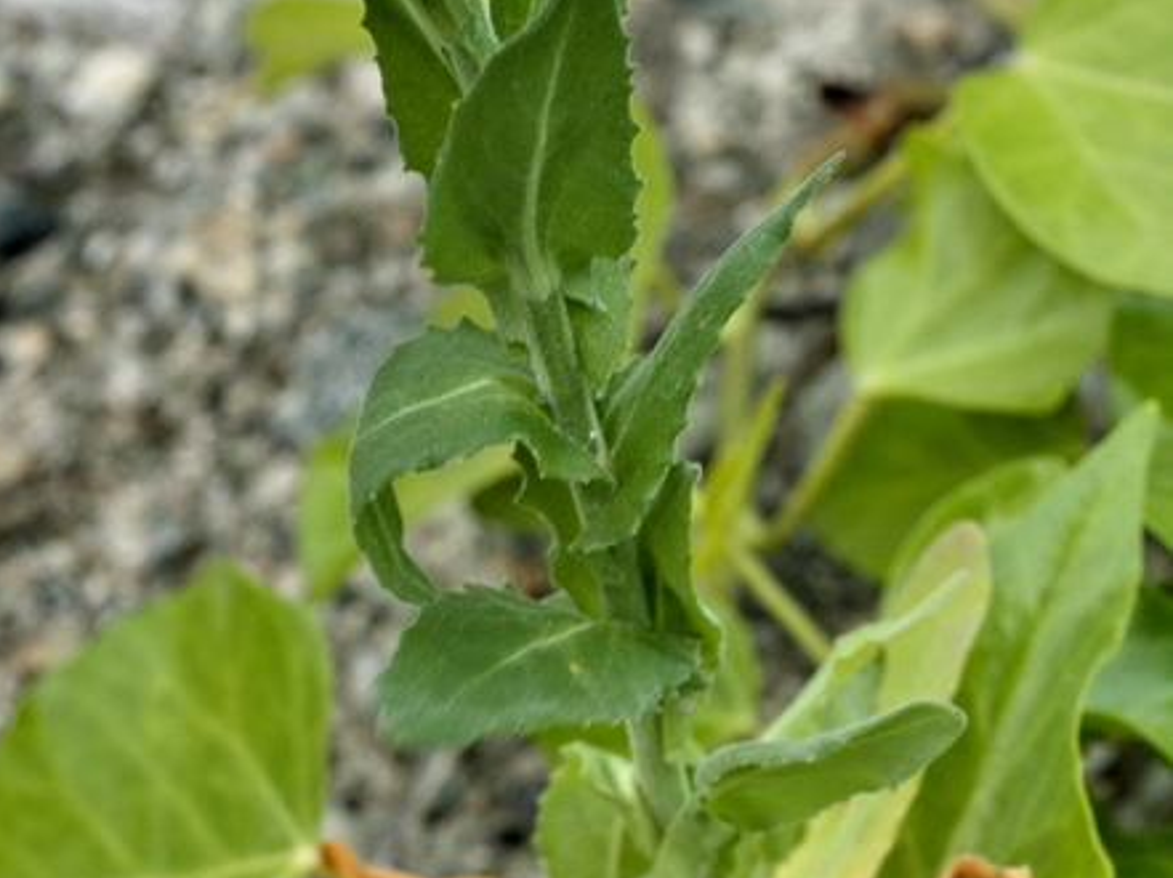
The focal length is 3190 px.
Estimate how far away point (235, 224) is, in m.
0.296
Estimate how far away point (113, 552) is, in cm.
27.1
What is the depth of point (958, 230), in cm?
24.1
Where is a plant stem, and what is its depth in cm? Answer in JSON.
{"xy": [817, 472], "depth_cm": 24.7}
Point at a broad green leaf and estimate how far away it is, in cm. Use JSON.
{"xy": [118, 860], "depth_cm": 22.1}
